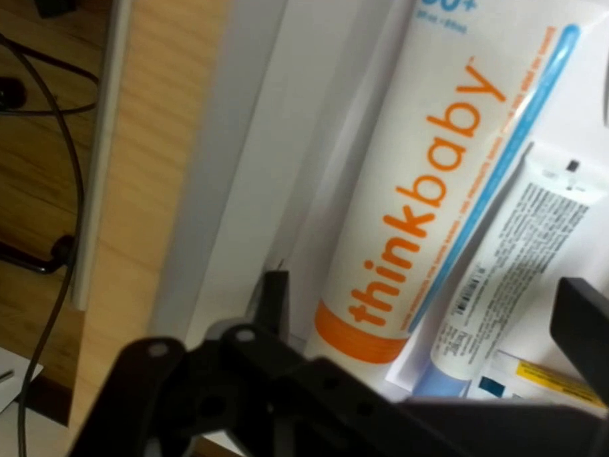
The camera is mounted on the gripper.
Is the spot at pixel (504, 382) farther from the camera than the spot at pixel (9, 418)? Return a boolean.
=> false
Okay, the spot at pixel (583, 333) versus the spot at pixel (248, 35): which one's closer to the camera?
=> the spot at pixel (248, 35)
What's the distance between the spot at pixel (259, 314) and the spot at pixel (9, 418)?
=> 60.4 inches
